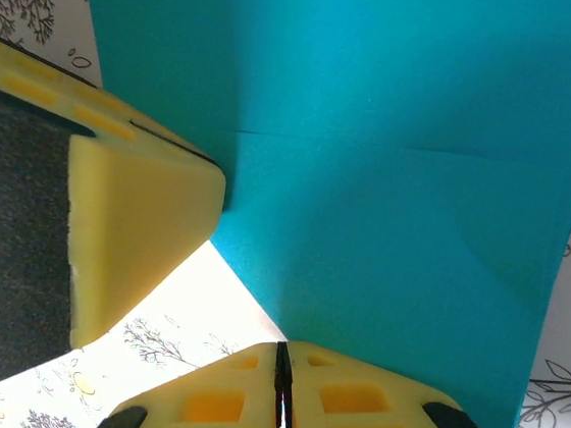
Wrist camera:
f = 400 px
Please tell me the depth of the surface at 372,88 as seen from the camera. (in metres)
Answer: I'd estimate 0.071 metres.
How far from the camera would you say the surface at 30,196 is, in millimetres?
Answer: Close to 51 millimetres.
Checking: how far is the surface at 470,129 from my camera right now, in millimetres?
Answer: It's 68 millimetres away.
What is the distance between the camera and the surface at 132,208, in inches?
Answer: I'd say 2.4 inches.
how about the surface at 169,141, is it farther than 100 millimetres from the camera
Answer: No
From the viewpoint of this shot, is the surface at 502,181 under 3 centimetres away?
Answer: No
